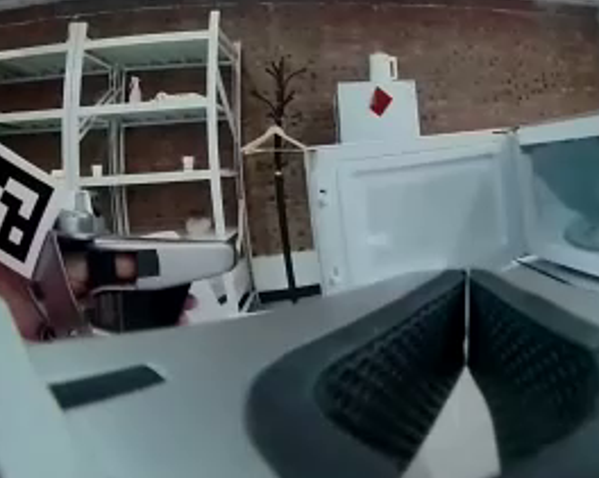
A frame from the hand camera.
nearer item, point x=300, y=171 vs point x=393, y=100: point x=393, y=100
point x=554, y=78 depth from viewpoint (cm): 236
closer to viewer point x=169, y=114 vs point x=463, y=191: point x=463, y=191
